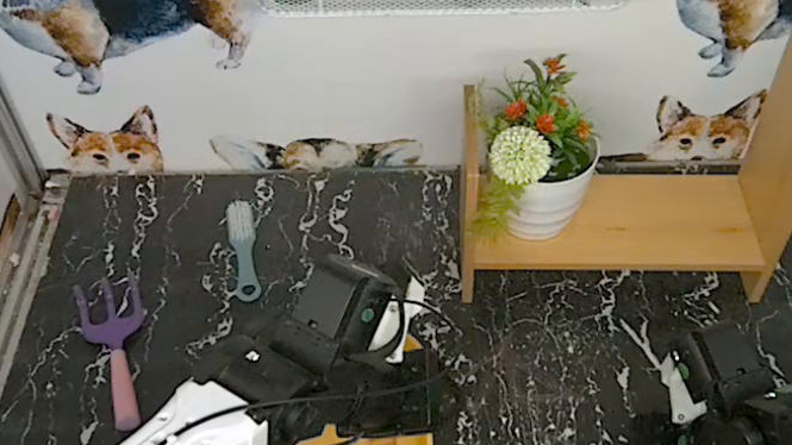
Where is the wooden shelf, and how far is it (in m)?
(630, 221), 1.079 m
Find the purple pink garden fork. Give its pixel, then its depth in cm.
(114, 324), 108.1 cm
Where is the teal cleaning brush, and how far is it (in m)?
(241, 218), 1.179 m
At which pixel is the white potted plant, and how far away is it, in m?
(549, 205), 0.988 m
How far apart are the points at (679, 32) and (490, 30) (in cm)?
23.9
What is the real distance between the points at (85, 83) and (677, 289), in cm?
80.4
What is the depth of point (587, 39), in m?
1.128
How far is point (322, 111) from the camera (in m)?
1.205
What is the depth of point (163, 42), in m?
1.110
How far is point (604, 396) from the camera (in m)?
1.017
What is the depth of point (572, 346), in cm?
105.6
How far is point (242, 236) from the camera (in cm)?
115.9
